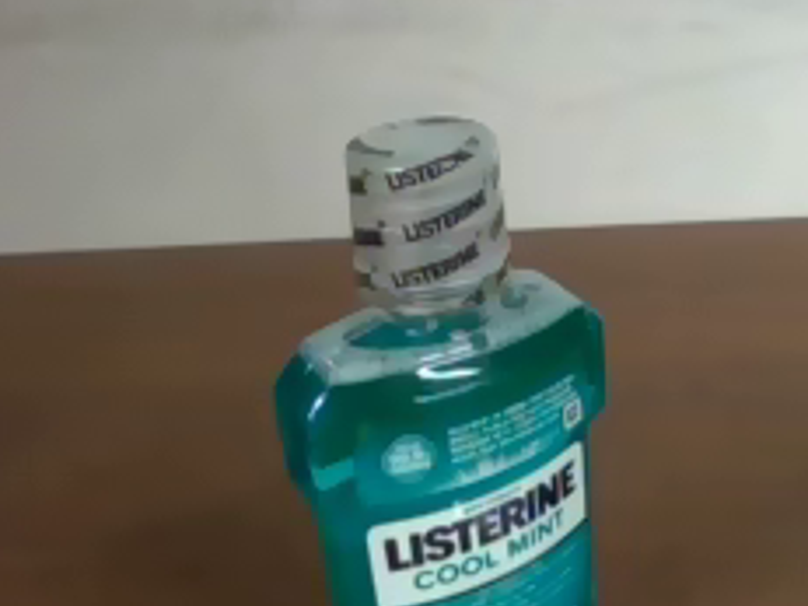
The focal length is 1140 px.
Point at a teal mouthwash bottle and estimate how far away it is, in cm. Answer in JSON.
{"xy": [445, 387], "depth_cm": 23.8}
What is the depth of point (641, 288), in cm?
55.5
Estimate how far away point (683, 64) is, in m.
0.580
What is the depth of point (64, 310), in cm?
56.8
